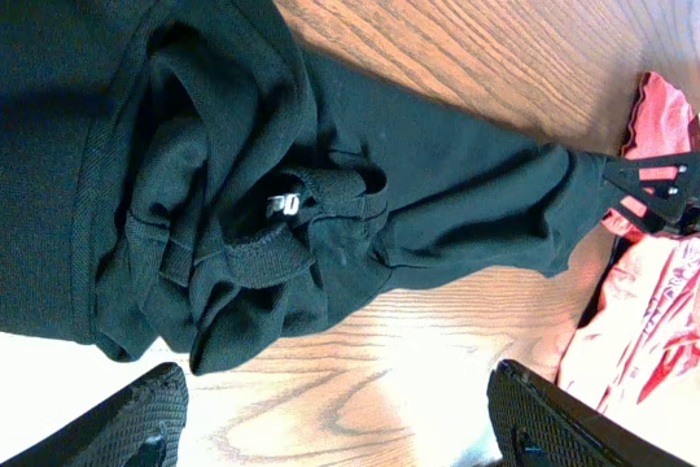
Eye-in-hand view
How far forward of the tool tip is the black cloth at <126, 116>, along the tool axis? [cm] Roughly 10.3 cm.
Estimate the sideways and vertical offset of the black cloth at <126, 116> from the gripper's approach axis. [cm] It's 8.6 cm left and 4.0 cm up in the gripper's frame.
